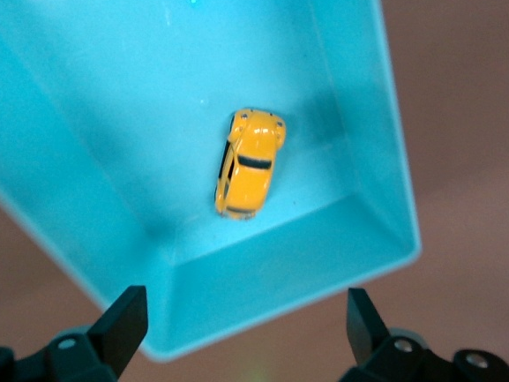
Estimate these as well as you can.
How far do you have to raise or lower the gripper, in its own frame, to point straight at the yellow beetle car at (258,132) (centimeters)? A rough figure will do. Up by 8 centimeters.
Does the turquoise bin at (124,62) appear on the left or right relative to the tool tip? Left.
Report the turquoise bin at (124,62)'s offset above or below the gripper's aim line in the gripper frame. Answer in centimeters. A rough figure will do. Up by 13 centimeters.
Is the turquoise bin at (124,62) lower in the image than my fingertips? No.
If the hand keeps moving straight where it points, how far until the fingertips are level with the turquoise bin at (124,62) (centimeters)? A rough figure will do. Approx. 13 centimeters.
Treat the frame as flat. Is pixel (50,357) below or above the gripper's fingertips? Below.
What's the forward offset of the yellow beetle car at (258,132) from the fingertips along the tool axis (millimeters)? Approx. 143 millimeters.
